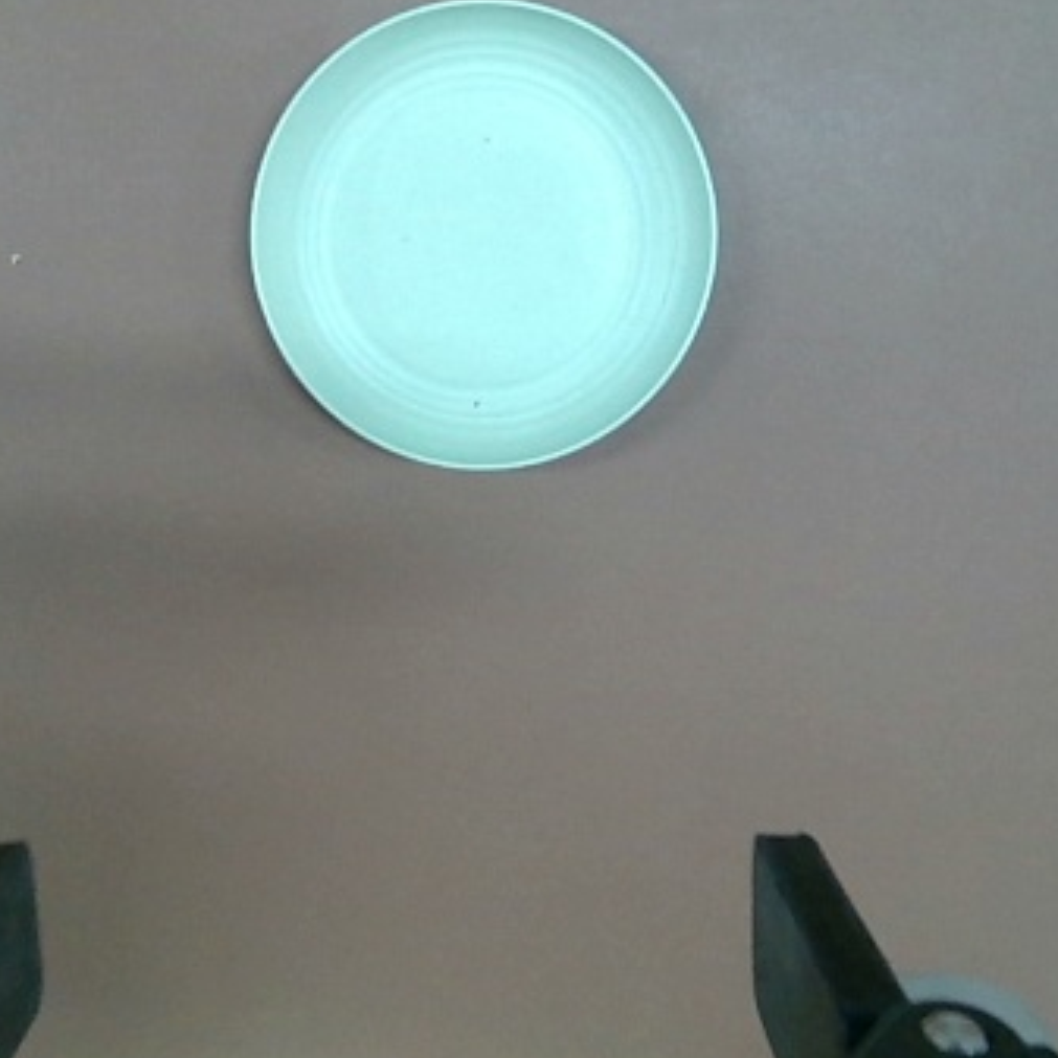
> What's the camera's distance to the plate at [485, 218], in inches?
23.7 inches
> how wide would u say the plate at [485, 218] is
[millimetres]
224 millimetres
